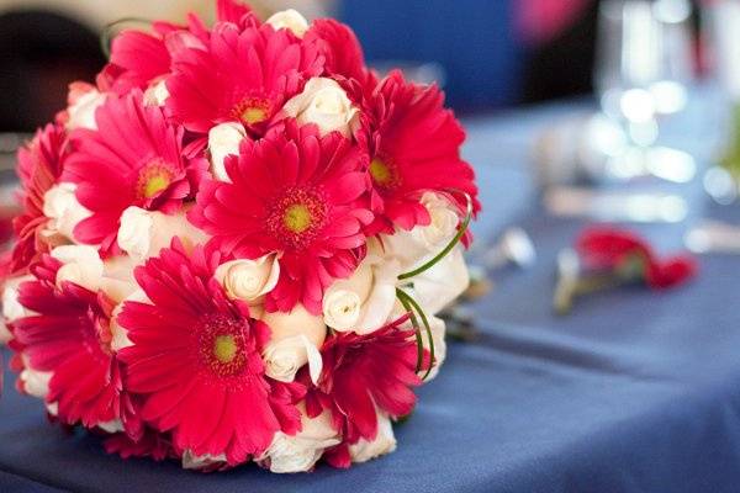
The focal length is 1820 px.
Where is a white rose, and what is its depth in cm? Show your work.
Location: (154, 232)
Edge pixels: (119, 233), (202, 232)
Size in pixels = √((202 − 119)² + (233 − 232)²) = 83 px
Real size ≈ 3.9 cm
Depth = focal length × real size ÷ size in pixels = 1820 × 3.9 ÷ 83 = 85.5 cm
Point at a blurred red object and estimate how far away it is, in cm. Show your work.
Location: (632, 258)
Edge pixels: (577, 239), (692, 276)
Size in pixels = √((692 − 577)² + (276 − 239)²) = 121 px
Real size ≈ 8.3 cm
Depth = focal length × real size ÷ size in pixels = 1820 × 8.3 ÷ 121 = 124.8 cm
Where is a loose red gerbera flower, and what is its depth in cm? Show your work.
Location: (202, 361)
Edge pixels: (151, 260), (252, 452)
Size in pixels = √((252 − 151)² + (452 − 260)²) = 217 px
Real size ≈ 10.0 cm
Depth = focal length × real size ÷ size in pixels = 1820 × 10.0 ÷ 217 = 83.9 cm
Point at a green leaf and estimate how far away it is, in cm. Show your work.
Location: (417, 329)
Edge pixels: (402, 290), (428, 376)
Size in pixels = √((428 − 402)² + (376 − 290)²) = 90 px
Real size ≈ 4.3 cm
Depth = focal length × real size ÷ size in pixels = 1820 × 4.3 ÷ 90 = 87.0 cm
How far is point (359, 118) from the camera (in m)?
0.864
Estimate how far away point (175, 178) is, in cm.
85.2
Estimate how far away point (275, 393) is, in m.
0.840
